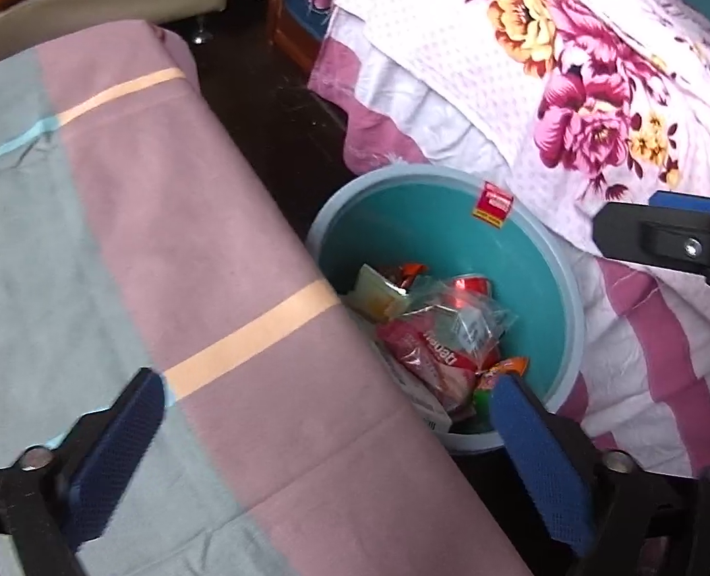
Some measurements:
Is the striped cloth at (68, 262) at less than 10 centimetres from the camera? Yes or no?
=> no
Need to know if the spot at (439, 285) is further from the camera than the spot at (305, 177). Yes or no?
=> no
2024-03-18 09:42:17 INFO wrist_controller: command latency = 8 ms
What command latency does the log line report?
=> The log line reports a command latency of 8 ms.
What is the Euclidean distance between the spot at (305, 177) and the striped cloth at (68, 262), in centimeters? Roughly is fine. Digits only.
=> 75
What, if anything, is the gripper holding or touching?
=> The gripper does not appear to be holding anything.
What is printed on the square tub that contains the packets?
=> The tub is round rather than square, and it has a small red and yellow label near its rim.
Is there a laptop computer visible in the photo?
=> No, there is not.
